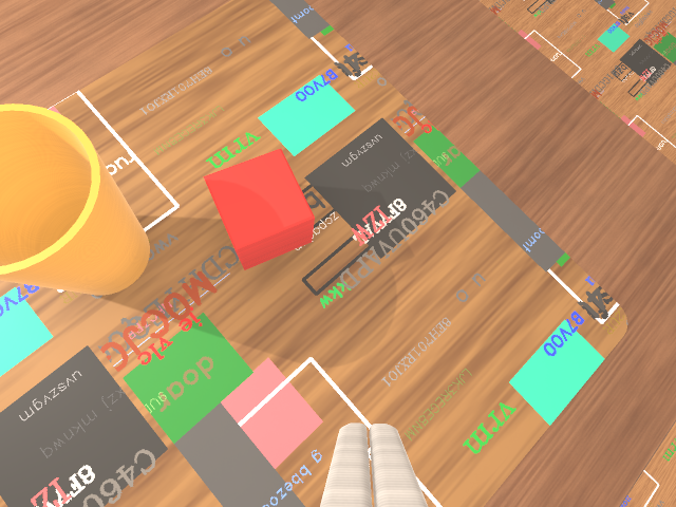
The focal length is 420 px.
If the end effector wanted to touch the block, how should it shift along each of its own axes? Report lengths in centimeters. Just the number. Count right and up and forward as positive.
[-4.6, 1.8, 12.2]
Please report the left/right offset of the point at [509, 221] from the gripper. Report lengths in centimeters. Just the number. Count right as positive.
10.0
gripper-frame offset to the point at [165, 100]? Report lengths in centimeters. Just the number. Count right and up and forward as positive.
[-11.8, 6.1, 20.5]
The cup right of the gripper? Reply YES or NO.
NO
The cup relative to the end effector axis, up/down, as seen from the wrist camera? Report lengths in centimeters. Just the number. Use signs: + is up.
1.9
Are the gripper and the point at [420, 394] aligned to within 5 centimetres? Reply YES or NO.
NO
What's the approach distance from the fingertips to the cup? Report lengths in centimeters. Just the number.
12.7
